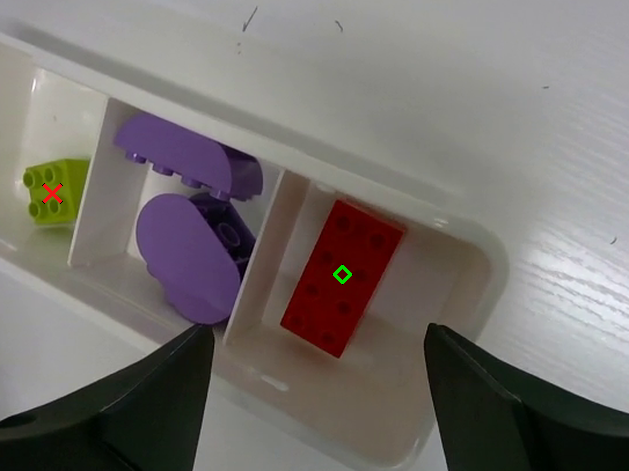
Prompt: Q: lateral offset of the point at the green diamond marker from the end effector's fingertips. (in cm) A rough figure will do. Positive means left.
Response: -1

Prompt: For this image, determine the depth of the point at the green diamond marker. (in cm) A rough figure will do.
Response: 19

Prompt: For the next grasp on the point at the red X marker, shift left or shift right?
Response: left

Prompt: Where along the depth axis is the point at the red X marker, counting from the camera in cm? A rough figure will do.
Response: 24

